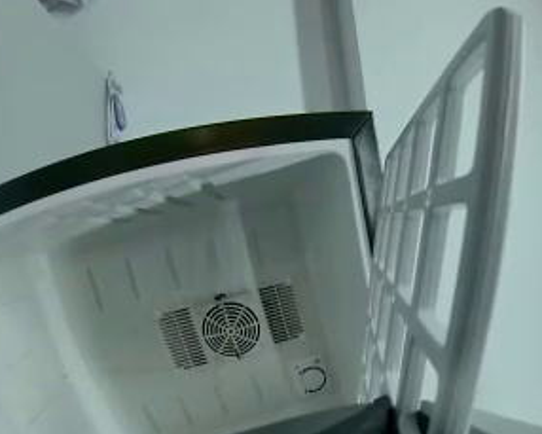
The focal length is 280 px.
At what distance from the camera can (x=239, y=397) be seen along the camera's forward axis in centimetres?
43.2

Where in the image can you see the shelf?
[455,209]

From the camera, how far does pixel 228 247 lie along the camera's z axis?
0.435 metres

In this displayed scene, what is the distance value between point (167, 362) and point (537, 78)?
1626mm

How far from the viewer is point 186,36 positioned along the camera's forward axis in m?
0.766

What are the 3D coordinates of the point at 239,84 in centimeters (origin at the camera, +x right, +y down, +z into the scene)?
(-9.5, -34.1, 76.6)

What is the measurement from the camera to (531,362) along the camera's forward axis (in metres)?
0.837

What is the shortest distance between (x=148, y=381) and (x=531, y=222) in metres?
1.350

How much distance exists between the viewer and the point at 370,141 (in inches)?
8.81

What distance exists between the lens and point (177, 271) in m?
0.436

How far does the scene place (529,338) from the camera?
84.0 cm

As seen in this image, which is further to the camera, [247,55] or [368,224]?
[247,55]

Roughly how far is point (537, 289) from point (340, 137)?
1.303 m

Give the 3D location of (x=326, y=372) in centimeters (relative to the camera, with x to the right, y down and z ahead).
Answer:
(7.8, 25.9, 43.4)

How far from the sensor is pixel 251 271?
435 mm

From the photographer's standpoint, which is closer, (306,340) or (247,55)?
(306,340)

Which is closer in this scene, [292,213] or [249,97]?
[292,213]

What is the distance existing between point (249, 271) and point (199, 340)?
0.130 meters
